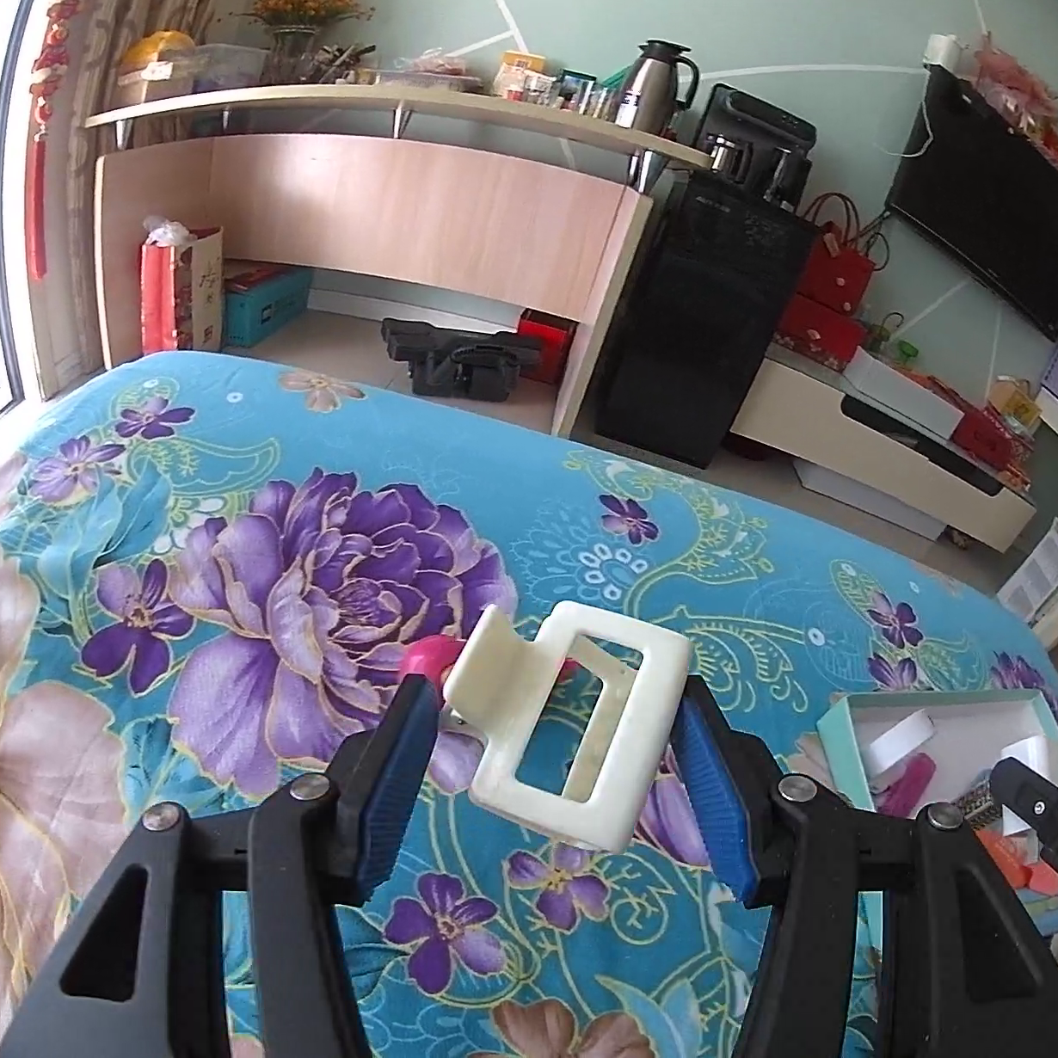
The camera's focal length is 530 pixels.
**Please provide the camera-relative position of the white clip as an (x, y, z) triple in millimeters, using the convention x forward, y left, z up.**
(109, 10, -28)

